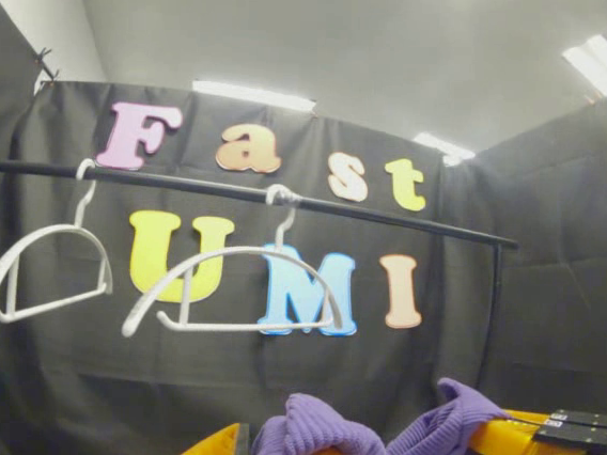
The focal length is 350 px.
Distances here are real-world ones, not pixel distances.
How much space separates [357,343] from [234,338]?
39.4cm

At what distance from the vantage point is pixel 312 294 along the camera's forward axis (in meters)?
1.038

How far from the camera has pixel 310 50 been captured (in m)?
2.235

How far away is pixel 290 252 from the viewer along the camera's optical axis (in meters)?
1.076

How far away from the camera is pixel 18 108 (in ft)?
3.046

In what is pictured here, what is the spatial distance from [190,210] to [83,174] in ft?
2.320

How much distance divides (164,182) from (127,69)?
3.068 metres

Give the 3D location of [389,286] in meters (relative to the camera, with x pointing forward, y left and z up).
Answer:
(1.122, -0.297, -0.223)

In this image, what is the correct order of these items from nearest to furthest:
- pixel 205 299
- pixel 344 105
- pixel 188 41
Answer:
pixel 205 299, pixel 188 41, pixel 344 105

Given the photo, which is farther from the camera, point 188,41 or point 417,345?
point 188,41

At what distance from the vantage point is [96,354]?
0.790 metres

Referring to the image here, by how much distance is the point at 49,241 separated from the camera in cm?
86.7

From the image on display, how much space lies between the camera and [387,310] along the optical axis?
1.100 metres

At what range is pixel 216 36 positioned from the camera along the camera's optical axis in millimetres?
2171

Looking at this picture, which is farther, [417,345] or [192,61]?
[192,61]

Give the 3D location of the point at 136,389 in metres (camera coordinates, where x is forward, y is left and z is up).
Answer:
(0.782, 0.458, -0.524)

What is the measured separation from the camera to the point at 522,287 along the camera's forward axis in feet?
3.704

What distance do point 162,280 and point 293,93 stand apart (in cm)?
282.3

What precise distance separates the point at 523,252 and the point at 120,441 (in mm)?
1611

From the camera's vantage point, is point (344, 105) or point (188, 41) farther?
point (344, 105)

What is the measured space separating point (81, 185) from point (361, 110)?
95.42 inches

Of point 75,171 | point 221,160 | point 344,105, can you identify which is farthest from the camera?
point 344,105

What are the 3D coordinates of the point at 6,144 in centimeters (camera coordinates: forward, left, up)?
(89.3, 109.3, 38.6)
